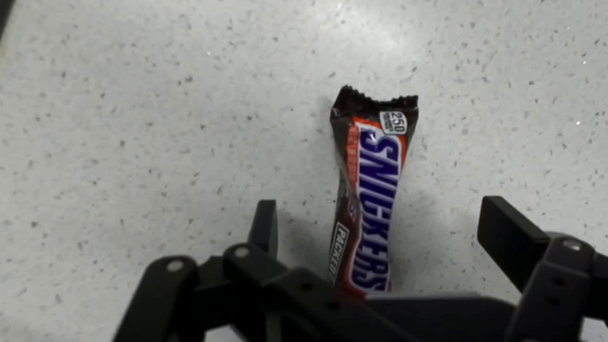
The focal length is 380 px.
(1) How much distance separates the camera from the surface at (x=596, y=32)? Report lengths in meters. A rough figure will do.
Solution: Depth: 0.19 m.
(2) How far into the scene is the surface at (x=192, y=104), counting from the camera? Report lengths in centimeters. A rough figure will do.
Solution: It's 17 cm away.
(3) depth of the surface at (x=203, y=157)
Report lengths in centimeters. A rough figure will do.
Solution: I'd say 18 cm.
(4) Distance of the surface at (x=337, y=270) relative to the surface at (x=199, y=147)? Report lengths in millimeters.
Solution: Just about 86 mm.
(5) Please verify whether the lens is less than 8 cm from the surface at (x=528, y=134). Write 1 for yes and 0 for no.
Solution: 0
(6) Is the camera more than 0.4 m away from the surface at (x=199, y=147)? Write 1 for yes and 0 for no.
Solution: 0
